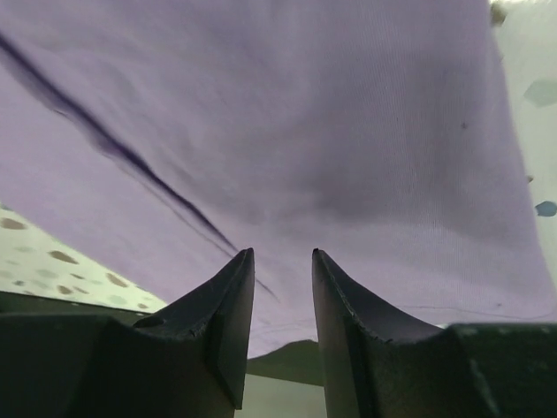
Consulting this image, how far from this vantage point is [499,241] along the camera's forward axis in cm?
15.3

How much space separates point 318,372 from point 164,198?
0.802 ft

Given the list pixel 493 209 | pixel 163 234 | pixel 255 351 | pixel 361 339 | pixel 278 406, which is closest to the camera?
pixel 361 339

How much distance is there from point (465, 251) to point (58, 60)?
188mm

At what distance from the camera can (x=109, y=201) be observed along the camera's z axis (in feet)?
0.62

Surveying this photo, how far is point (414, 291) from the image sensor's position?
7.79 inches

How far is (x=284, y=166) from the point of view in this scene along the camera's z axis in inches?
5.68

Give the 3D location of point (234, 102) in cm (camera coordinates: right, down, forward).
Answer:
(-1.6, -3.8, 12.6)

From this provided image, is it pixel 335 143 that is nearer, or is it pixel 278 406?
pixel 335 143

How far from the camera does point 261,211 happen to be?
16.9 cm

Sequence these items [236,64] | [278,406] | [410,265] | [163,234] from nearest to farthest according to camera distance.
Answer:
[236,64] < [410,265] < [163,234] < [278,406]

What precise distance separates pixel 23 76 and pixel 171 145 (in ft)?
0.20

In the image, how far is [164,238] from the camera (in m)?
0.21

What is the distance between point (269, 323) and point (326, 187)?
161mm

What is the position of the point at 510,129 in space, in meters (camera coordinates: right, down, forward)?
(0.077, -0.026, 0.113)

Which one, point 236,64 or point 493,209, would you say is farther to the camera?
point 493,209

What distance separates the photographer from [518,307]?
191 millimetres

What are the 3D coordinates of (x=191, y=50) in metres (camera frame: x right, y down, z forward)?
(-0.028, -0.052, 0.114)

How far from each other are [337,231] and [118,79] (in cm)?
11.3

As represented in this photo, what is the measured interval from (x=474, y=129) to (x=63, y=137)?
0.550 ft

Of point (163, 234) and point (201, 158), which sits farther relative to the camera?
point (163, 234)

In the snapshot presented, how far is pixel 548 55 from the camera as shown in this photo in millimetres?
95

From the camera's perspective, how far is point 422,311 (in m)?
0.21
